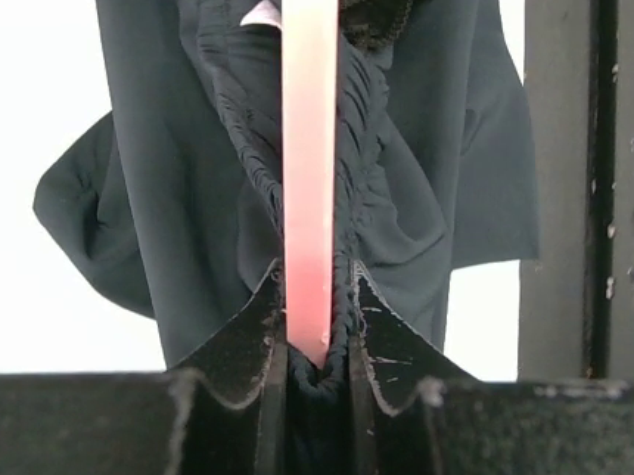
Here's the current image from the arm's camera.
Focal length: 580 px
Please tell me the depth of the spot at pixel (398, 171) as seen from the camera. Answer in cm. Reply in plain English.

The z-distance from the camera to the spot at pixel (398, 171) is 22.9 centimetres.

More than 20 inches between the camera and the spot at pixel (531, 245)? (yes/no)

No

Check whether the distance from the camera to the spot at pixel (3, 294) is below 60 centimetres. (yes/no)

Yes

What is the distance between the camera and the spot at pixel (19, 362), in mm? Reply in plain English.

The z-distance from the camera to the spot at pixel (19, 362) is 336 millimetres.

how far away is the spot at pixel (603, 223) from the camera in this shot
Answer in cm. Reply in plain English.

From where the picture was taken, the spot at pixel (603, 223) is about 27.8 centimetres away.

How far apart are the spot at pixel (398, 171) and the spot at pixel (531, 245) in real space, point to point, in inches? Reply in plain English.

The distance of the spot at pixel (398, 171) from the spot at pixel (531, 245) is about 3.4 inches.

